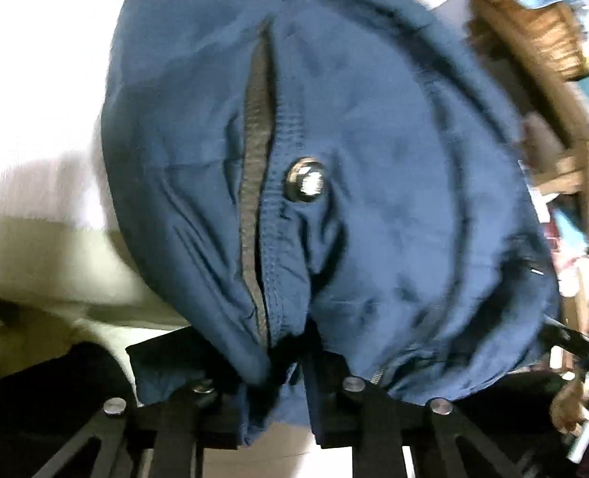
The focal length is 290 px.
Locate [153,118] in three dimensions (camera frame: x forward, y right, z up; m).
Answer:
(0.085, -0.047, 0.042)

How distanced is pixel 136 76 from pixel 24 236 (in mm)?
78

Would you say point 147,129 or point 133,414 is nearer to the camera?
point 133,414

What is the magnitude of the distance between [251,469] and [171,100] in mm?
660

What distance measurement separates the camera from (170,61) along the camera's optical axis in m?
0.09

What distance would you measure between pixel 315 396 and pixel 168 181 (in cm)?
7.9

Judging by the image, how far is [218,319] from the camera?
8.6cm

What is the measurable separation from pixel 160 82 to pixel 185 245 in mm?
64

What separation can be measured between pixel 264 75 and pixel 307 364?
10.6cm

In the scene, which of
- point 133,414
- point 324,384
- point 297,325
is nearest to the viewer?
point 133,414

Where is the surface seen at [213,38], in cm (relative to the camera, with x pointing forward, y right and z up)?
(9.5, -3.1, 8.3)

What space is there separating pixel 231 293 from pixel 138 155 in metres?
0.06

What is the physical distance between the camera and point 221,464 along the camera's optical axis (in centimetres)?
43.9

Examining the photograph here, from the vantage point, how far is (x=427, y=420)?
6.1cm

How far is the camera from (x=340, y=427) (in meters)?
0.06

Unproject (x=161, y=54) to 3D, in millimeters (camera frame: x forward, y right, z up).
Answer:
(90, -51, 75)

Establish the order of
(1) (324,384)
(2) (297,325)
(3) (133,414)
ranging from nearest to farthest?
(3) (133,414), (1) (324,384), (2) (297,325)

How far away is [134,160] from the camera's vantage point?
0.08 metres

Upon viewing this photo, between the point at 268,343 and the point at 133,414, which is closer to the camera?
the point at 133,414

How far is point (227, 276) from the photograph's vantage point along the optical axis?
89 mm

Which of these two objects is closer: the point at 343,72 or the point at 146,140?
the point at 146,140

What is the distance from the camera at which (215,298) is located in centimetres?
8.7

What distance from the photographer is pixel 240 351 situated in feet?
0.29
